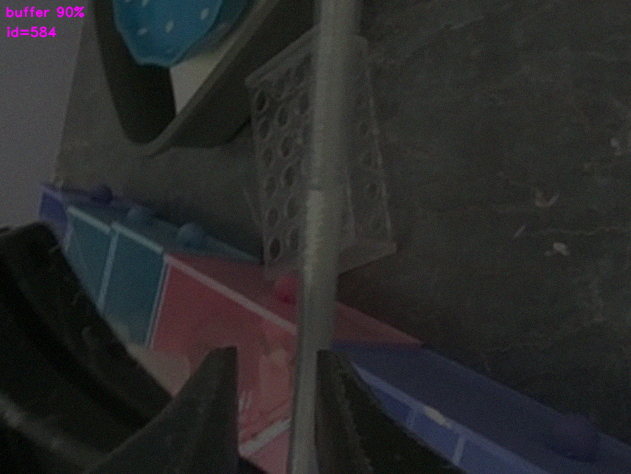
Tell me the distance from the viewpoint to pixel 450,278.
407 millimeters
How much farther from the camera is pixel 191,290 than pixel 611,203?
145 millimeters
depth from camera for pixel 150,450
94 millimeters
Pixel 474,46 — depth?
414 millimeters
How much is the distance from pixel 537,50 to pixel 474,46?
40 millimeters
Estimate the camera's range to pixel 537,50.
383 millimeters
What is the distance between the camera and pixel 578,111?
363 millimeters
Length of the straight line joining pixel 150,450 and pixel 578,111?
313 millimeters
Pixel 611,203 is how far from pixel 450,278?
92 millimeters
